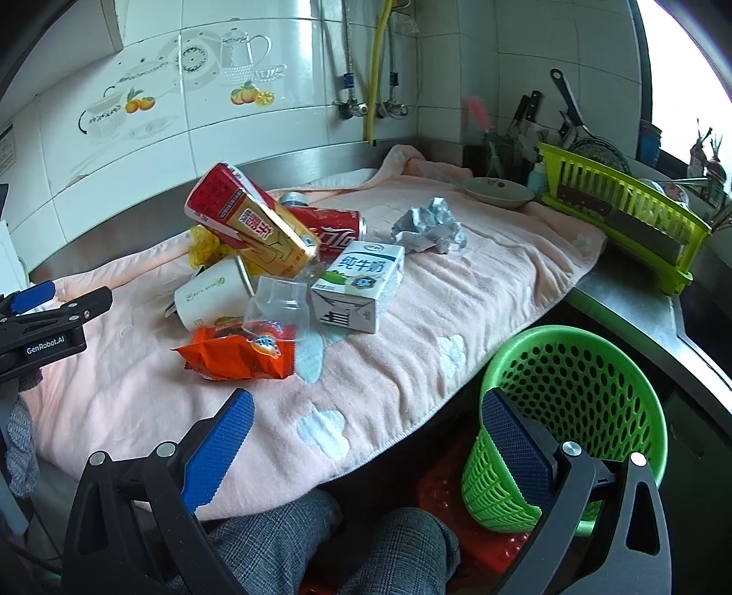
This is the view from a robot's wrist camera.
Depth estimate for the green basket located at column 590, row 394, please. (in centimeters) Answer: 30.5
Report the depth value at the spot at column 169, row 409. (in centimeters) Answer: 19.4
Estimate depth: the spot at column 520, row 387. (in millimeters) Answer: 353
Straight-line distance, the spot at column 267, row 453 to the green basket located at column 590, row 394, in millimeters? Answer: 426
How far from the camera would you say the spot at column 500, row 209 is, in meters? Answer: 0.505
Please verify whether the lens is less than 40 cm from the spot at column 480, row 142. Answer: no
